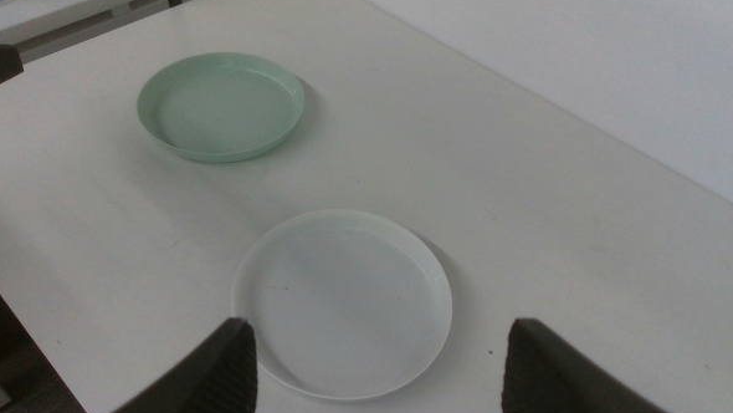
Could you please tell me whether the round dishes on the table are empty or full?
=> They are empty
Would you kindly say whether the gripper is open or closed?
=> It is open
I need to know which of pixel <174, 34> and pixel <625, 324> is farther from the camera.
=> Pixel <174, 34>.
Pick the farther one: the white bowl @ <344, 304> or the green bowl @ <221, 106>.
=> The green bowl.
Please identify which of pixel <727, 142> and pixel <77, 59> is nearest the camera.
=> Pixel <727, 142>.
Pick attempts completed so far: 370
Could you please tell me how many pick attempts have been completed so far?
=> 370 pick attempts
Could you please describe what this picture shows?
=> A green round dish and a white round dish sit on a pale tabletop, with the dark fingers of a gripper visible at the bottom edge.
